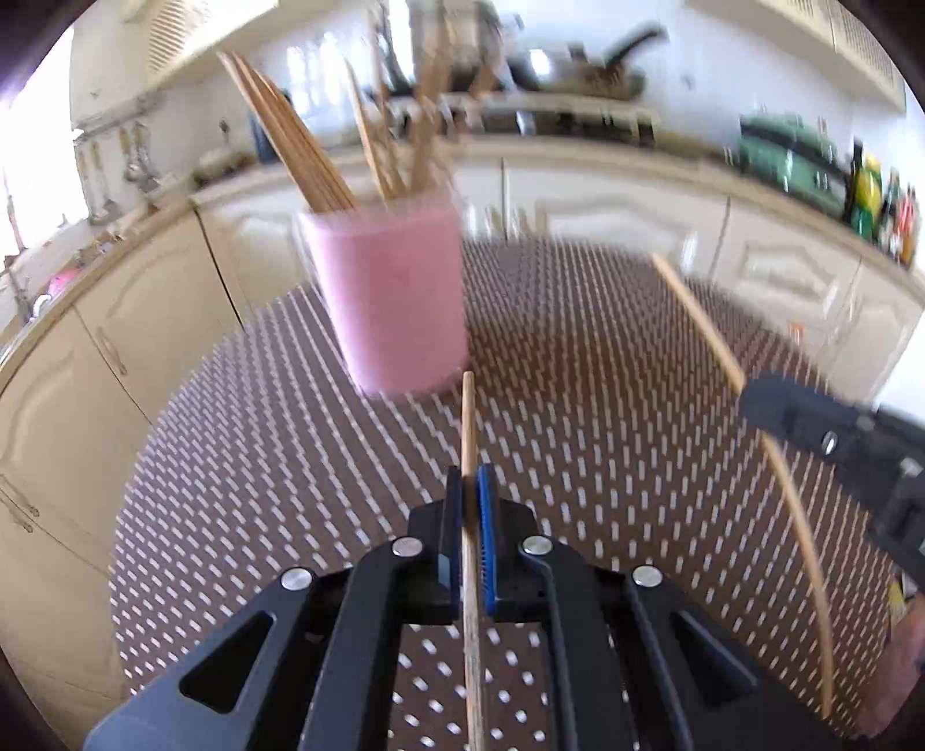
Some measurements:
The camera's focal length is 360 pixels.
[request] If this image loads line by line from the bottom up, which of the pink cup at pixel column 390, row 267 or the thin wooden chopstick at pixel column 473, row 606 appears on screen first?
[reply] the thin wooden chopstick
[request] Pulling the brown polka-dot cloth at pixel column 611, row 426 to centre it in the picture: is the trailing edge its right or left side?
[reply] right
[request] If your eyes travel down the frame, which of the pink cup at pixel column 390, row 267 or the thin wooden chopstick at pixel column 473, row 606 is the final one they meet?
[reply] the thin wooden chopstick
